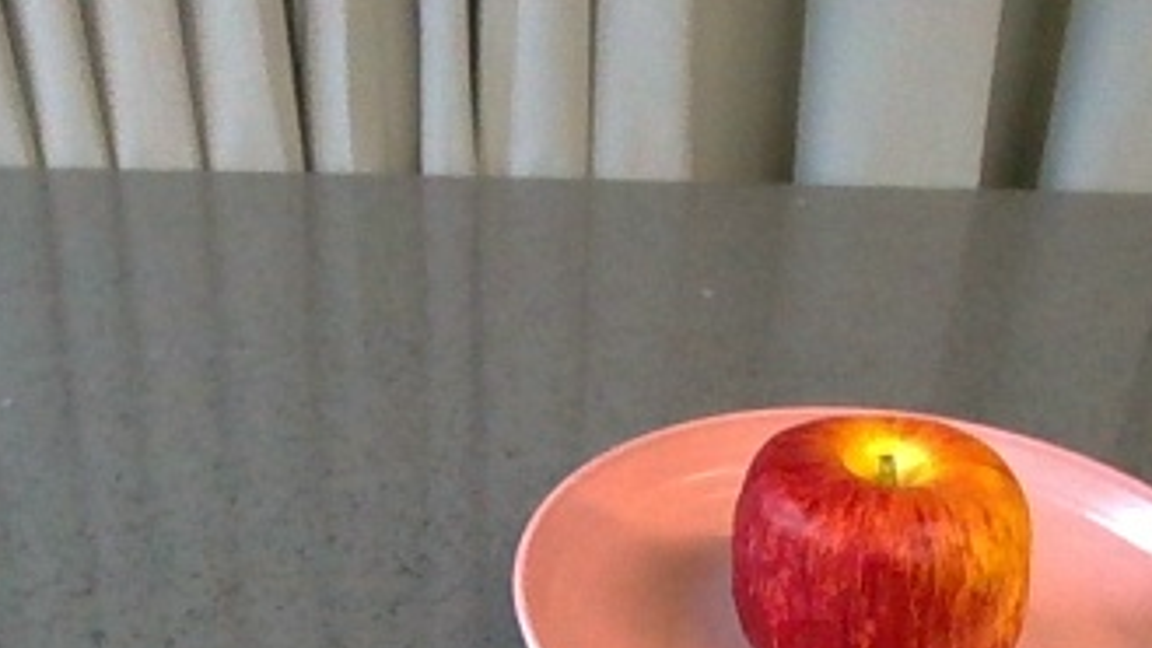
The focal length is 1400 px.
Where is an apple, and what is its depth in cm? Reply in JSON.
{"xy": [877, 520], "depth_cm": 30.4}
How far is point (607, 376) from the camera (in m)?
0.525
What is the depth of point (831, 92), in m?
0.719
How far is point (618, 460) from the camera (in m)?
0.405
